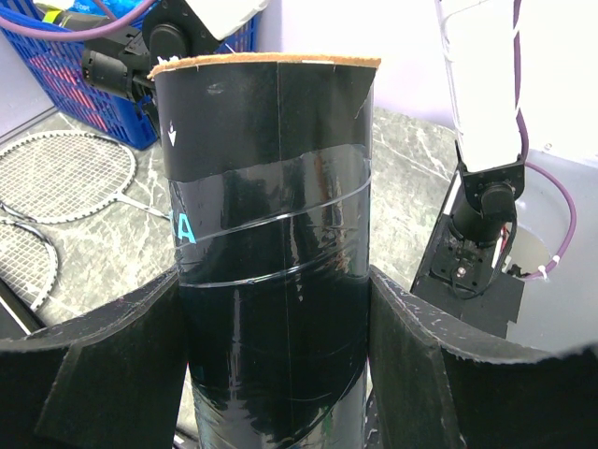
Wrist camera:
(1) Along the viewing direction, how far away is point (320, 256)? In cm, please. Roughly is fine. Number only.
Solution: 10
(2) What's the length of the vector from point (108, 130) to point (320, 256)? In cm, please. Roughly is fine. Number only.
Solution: 64
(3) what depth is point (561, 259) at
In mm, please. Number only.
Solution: 493
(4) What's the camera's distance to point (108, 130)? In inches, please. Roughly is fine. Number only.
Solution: 25
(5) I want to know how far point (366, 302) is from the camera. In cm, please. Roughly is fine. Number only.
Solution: 12
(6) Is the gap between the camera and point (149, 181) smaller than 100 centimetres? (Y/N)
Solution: Y
